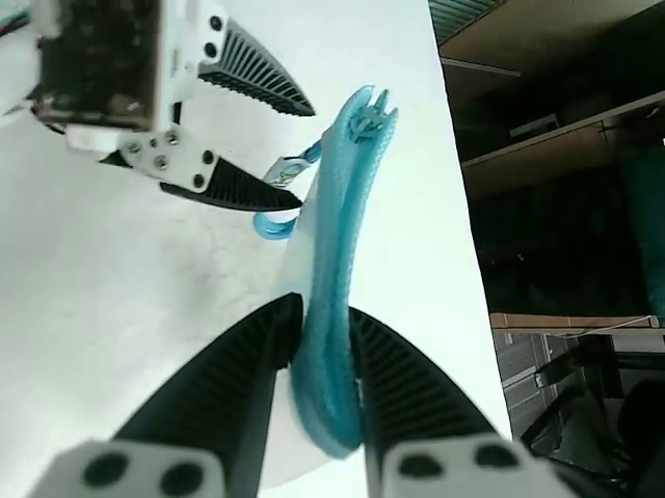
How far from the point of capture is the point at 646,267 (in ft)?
3.64

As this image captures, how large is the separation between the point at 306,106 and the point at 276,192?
0.158 ft

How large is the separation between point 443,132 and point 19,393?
49.3 centimetres

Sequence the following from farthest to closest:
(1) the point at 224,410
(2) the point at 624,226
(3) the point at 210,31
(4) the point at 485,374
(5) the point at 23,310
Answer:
(2) the point at 624,226 → (4) the point at 485,374 → (5) the point at 23,310 → (3) the point at 210,31 → (1) the point at 224,410

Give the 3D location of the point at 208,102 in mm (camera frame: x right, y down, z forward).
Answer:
(-112, -122, 390)

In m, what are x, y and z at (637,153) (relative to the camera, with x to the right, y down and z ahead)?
(0.770, -0.252, 1.228)

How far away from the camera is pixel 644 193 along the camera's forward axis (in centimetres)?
114.0

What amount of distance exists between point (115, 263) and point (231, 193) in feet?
0.53

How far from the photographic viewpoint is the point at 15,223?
295mm

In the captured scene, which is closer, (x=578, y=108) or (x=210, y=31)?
(x=210, y=31)

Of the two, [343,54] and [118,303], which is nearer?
[118,303]

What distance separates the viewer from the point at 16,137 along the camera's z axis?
11.88 inches

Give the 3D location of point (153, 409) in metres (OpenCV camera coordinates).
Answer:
(-0.037, 0.031, 0.091)

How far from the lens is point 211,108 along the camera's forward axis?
39.1 cm

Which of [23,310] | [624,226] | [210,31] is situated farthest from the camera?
[624,226]

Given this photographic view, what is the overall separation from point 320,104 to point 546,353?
1.95m

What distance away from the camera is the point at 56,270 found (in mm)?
305

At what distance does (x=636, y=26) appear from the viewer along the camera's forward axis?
1671 mm

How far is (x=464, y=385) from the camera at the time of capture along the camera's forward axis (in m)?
0.53

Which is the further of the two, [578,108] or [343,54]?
[578,108]

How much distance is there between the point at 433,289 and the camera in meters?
0.53

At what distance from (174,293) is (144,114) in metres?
0.23

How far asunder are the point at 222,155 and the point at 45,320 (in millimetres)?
178
